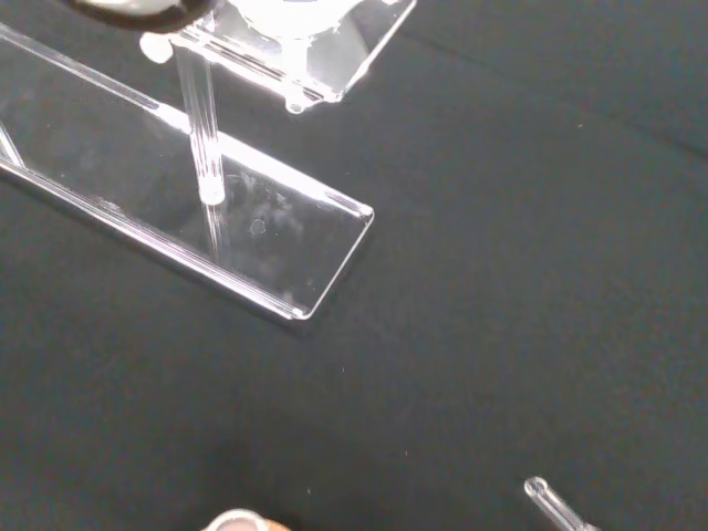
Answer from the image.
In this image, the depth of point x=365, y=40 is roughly 27.4 cm.
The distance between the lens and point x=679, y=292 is 45.5 cm.
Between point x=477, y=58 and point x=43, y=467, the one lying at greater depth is point x=477, y=58.
